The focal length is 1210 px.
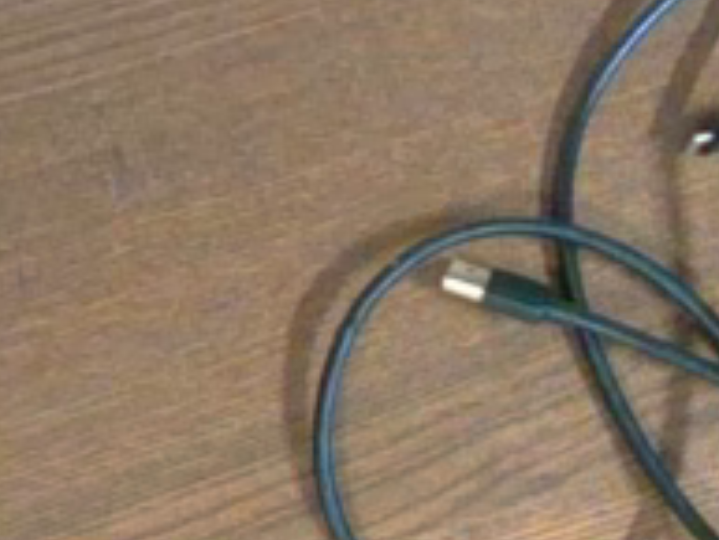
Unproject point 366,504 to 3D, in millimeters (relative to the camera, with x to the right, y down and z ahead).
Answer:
(1, 70, 364)

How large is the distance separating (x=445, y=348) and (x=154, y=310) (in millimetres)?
91

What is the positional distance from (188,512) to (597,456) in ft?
0.404

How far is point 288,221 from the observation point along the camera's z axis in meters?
0.387

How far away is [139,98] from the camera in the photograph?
399mm

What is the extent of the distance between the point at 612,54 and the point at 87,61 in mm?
173

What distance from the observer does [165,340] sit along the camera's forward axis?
377 millimetres

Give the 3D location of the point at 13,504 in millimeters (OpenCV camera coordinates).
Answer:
(-107, 72, 364)

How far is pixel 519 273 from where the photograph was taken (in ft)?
1.255

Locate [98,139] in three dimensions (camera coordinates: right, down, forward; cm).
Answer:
(-8.7, -4.3, 39.5)

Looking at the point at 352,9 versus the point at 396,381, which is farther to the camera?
the point at 352,9

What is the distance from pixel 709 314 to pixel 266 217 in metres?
0.138

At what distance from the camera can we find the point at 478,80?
1.312 feet

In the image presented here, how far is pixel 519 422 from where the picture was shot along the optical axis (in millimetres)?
370

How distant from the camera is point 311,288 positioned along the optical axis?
0.382 meters

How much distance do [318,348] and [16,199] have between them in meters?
0.111

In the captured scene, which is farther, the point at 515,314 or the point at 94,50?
the point at 94,50

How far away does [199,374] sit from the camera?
37.4 centimetres

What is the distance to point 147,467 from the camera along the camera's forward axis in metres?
0.367

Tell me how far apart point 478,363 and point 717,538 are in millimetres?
83

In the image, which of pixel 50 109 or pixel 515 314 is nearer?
pixel 515 314
